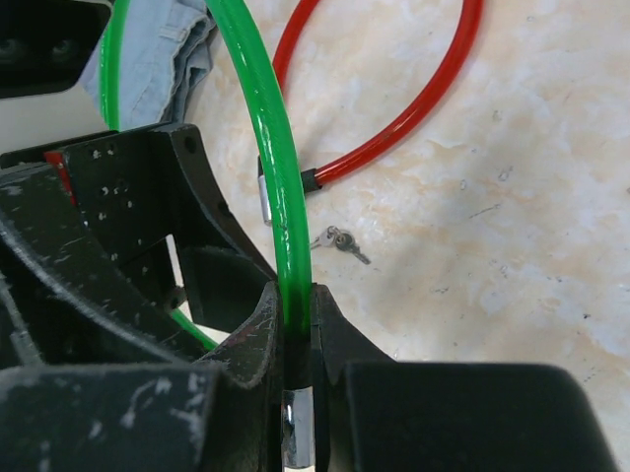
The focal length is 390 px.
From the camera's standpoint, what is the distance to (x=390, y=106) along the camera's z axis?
0.929 ft

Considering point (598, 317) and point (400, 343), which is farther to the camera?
point (400, 343)

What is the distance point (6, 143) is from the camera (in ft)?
0.44

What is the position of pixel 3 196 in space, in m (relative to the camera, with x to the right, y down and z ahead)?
(-0.082, -0.010, 0.101)

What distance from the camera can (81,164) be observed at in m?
0.14

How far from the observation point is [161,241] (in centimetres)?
18.2

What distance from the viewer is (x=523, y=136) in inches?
9.06

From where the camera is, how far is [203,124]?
0.41m

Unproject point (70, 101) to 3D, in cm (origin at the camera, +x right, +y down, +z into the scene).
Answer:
(-9.8, -5.4, 15.4)

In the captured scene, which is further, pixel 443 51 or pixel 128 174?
pixel 443 51

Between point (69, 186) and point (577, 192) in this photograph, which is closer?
point (69, 186)

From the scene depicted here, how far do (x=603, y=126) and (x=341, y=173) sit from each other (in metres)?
0.16

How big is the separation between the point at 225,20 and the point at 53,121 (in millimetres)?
80

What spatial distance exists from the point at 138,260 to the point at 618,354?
236mm

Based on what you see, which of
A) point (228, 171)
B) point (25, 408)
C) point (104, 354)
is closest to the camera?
point (25, 408)

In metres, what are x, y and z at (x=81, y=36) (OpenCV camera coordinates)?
(-0.081, -0.069, 0.133)

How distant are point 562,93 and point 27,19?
0.25 meters

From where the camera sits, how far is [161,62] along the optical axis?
15.60 inches

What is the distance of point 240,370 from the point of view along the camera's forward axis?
0.07m

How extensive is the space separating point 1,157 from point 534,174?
0.822 ft

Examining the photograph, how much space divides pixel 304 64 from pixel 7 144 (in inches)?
10.05

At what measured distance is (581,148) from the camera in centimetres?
21.3

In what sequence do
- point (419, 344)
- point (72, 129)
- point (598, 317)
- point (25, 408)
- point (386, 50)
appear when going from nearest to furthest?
1. point (25, 408)
2. point (72, 129)
3. point (598, 317)
4. point (419, 344)
5. point (386, 50)
